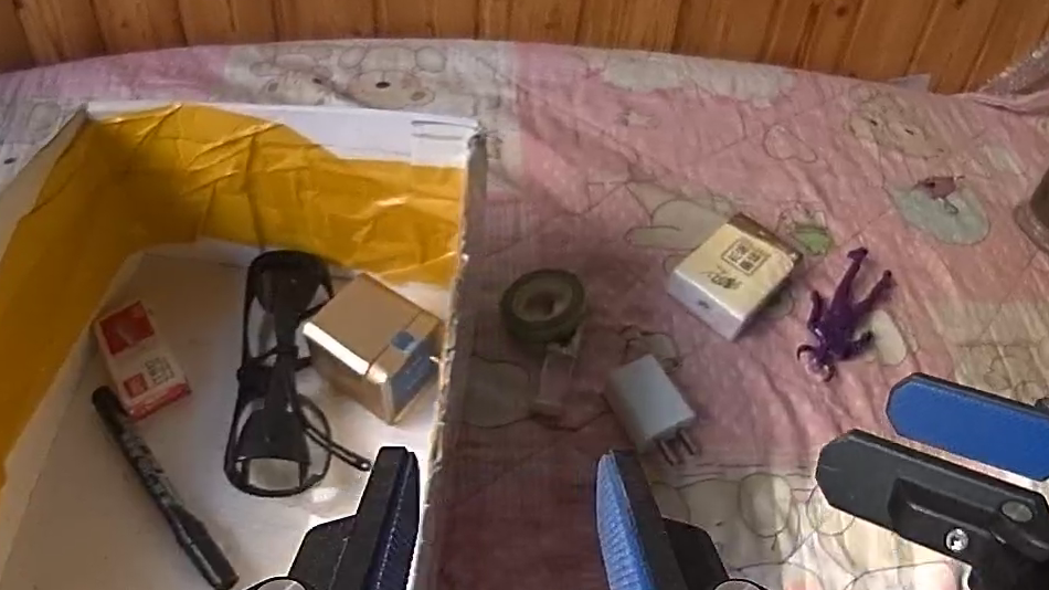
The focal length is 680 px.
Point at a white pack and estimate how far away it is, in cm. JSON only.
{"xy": [733, 273], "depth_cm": 36.8}
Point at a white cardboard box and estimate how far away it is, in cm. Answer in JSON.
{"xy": [452, 334], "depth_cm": 21.4}
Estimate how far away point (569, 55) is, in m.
0.54
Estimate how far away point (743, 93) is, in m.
0.54
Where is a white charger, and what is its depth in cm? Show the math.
Location: (648, 403)
Edge pixels: (621, 366), (678, 450)
Span in pixels = sqrt((678 - 621)**2 + (450 - 366)**2) = 102 px
True span ~ 5.1 cm
Distance = focal length * true span / span in pixels = 680 * 5.1 / 102 = 34.0 cm
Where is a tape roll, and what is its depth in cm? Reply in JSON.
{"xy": [541, 305], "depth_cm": 36.8}
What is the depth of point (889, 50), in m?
0.57
